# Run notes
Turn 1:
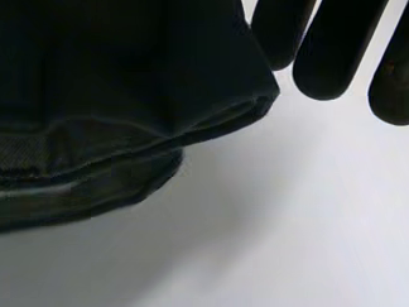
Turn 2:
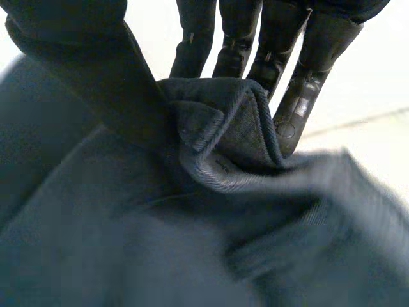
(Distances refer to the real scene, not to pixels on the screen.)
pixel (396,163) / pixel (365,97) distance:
23 cm.
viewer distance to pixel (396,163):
65 cm.
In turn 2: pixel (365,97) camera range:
77 cm.
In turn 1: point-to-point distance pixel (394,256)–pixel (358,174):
5 cm.
